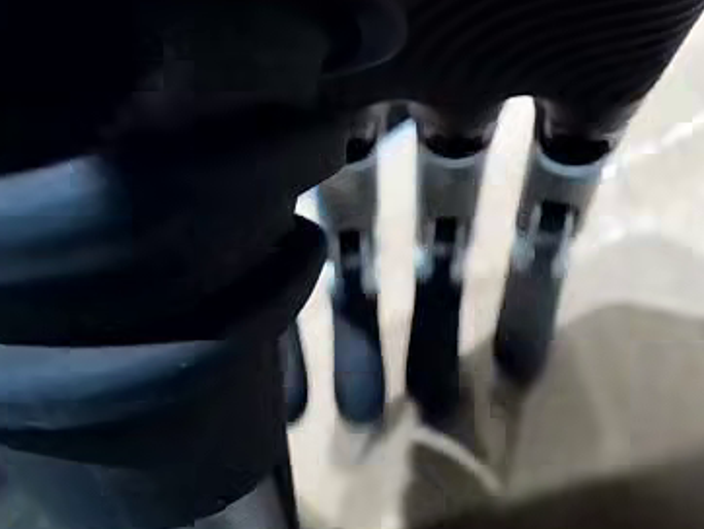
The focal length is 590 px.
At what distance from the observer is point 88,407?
63 mm

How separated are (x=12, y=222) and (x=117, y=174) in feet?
0.03

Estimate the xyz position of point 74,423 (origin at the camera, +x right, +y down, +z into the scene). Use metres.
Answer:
(-0.031, 0.018, 0.064)

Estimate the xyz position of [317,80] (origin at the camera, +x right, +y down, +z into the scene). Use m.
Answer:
(-0.004, -0.021, 0.070)

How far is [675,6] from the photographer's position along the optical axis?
65mm

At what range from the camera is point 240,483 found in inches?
3.47

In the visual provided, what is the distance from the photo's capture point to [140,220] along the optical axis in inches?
2.20

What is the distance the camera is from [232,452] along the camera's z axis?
0.276 ft

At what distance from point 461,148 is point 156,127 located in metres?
0.09

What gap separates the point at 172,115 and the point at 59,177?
0.039 feet

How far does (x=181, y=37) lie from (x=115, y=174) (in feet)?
0.05

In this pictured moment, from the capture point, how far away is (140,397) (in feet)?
0.21

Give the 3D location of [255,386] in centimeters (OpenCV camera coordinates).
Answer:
(-1.3, 1.7, 8.1)

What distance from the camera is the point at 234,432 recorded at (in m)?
0.08

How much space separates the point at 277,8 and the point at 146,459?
56 millimetres

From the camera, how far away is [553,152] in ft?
0.41

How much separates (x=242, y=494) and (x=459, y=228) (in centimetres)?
8.8

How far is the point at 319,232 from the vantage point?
0.09 meters
